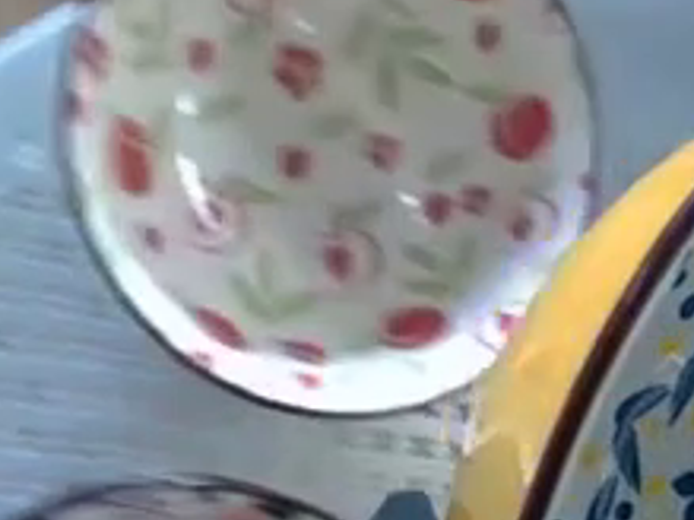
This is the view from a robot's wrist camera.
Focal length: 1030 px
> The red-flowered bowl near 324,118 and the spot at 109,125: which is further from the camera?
The red-flowered bowl near 324,118.
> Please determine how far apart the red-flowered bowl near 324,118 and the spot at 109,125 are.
About 0.067 meters.
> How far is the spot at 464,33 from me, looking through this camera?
About 0.256 meters.
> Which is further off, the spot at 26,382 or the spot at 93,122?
The spot at 26,382.
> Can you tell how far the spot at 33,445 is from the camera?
About 0.243 meters.
